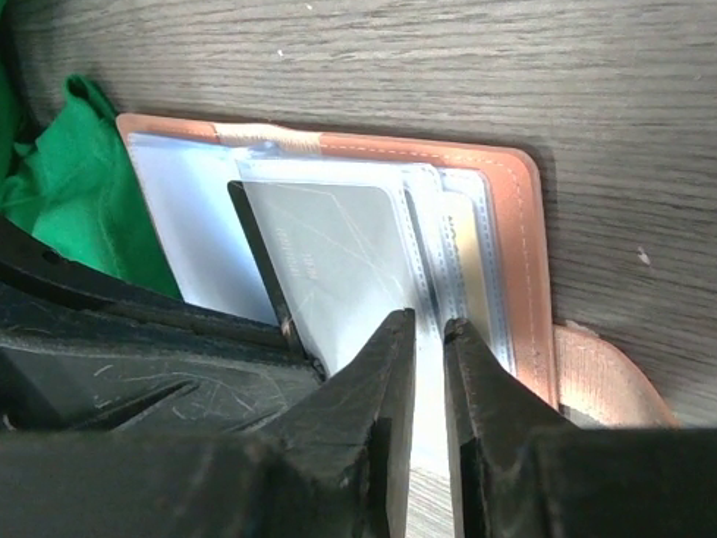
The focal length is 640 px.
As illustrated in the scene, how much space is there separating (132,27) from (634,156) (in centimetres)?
15.8

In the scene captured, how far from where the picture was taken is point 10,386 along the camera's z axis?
17.4cm

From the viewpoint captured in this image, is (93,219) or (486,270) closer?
(486,270)

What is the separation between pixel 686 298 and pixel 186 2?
0.14 meters

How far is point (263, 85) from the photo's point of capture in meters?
0.17

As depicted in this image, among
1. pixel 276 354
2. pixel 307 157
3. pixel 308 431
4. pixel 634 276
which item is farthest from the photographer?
pixel 276 354

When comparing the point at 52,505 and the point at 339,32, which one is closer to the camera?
the point at 52,505

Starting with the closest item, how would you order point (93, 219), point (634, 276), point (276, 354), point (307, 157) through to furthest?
point (634, 276) → point (307, 157) → point (276, 354) → point (93, 219)

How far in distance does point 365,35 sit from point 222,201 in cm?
7.4

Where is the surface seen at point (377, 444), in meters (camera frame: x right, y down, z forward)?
(0.003, 0.022, 0.079)

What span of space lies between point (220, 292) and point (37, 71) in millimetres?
125

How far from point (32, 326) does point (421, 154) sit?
104 mm

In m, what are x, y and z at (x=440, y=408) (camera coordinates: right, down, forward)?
(0.023, 0.038, 0.174)

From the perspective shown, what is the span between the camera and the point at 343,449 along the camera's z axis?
2.90 inches

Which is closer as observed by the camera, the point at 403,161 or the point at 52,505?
the point at 52,505

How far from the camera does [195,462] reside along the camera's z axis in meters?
0.04

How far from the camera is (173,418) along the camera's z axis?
18.8 cm

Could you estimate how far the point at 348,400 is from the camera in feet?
0.30

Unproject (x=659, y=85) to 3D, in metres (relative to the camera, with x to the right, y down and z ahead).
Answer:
(0.049, -0.030, 0.096)

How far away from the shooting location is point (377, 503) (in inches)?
3.10

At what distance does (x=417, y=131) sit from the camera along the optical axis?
5.43 inches

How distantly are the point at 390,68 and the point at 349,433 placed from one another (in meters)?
0.08

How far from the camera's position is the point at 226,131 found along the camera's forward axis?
186 mm
